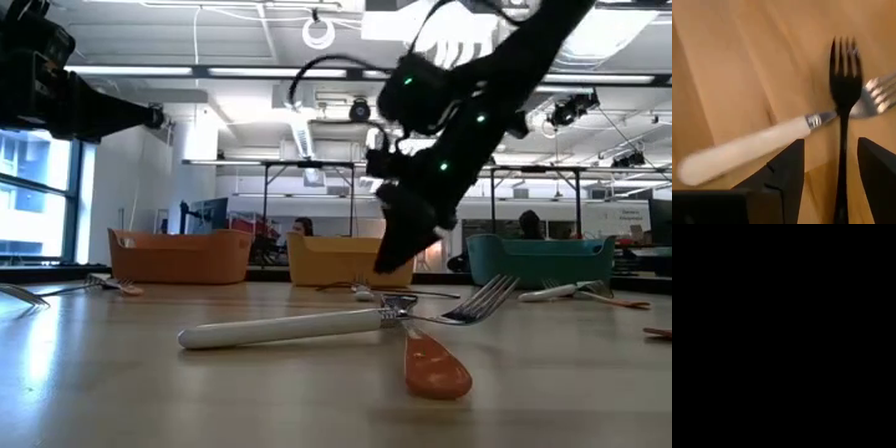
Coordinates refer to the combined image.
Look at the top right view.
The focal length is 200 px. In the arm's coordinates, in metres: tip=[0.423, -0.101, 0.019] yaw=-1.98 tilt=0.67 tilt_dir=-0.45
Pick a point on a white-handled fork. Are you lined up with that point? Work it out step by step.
White-handled fork: at (747, 149)
Going straight down, the gripper lands at: (827, 152)
Error right in the picture ≈ -0.050 m
Error up in the picture ≈ 0.000 m
Picture right, in the arm's axes = (cos(yaw), sin(yaw)) = (cos(-1.98), sin(-1.98)) = (-0.398, -0.917)
Picture up, in the arm's axes = (-sin(yaw), cos(yaw)) = (0.917, -0.398)
Move = error right · picture right + error up · picture up = -0.050 · (-0.398, -0.917) + 0.000 · (0.917, -0.398) = (0.020, 0.046) m
Target = tip + move = (0.423, -0.101) + (0.020, 0.046) = (0.443, -0.055) m
Length of the move = √(0.020² + 0.046²) = 0.050 m
Lined up (within 0.02 m)? 0.050 ≥ 0.02, so no
